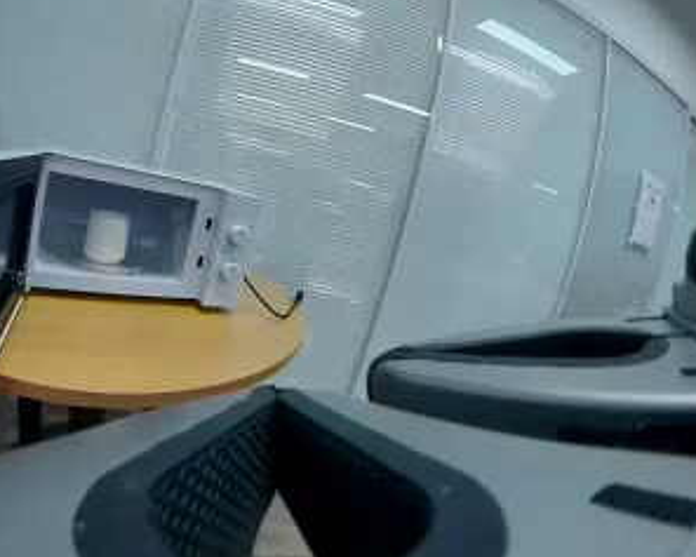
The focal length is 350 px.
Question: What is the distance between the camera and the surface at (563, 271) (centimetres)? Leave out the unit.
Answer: 206.2

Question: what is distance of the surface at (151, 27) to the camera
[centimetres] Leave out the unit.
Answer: 106.6

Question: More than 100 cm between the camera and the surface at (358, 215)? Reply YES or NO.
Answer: YES.

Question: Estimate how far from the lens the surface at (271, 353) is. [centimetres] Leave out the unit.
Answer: 64.8

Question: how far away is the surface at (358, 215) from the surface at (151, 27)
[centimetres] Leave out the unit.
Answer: 121.7

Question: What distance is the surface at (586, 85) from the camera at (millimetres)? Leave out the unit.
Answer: 1799

